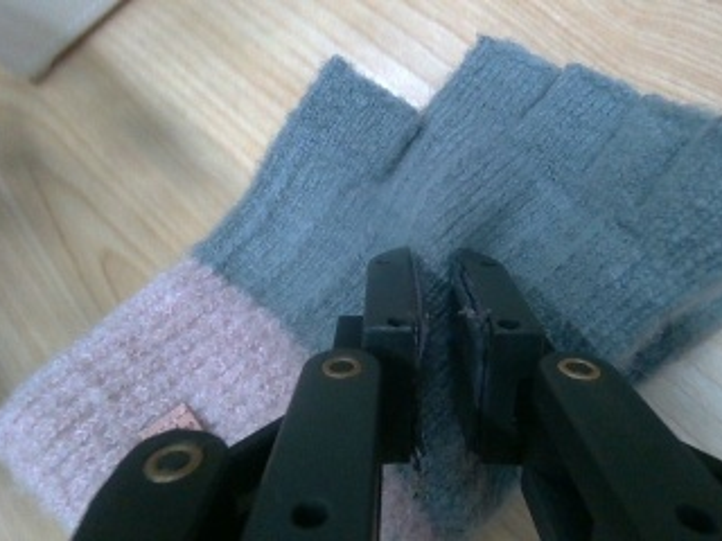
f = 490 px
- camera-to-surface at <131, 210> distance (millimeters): 159
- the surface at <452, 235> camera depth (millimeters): 100
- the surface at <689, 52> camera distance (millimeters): 136
